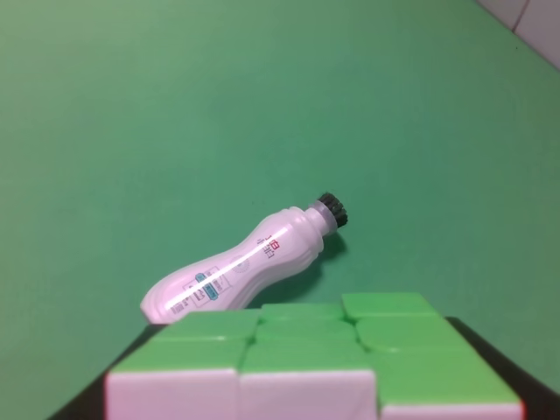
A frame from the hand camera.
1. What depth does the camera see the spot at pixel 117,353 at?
12.6 inches
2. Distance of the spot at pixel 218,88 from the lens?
17.5 inches
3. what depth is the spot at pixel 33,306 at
13.0 inches
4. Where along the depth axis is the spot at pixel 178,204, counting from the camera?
15.0 inches
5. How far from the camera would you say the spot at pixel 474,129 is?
17.6 inches
